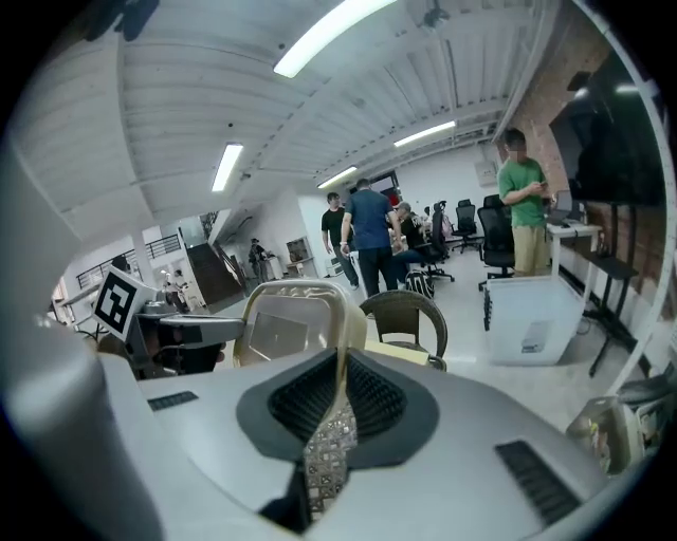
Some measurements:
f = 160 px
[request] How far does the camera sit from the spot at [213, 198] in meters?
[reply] 2.94 m
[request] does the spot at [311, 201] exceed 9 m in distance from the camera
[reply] No
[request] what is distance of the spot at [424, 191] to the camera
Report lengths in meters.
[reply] 4.02 m
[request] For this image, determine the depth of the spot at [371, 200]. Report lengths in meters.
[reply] 1.53 m
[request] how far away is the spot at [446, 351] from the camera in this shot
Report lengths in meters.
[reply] 1.10 m
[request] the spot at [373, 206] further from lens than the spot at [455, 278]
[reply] No
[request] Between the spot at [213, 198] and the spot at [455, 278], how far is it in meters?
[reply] 5.16 m
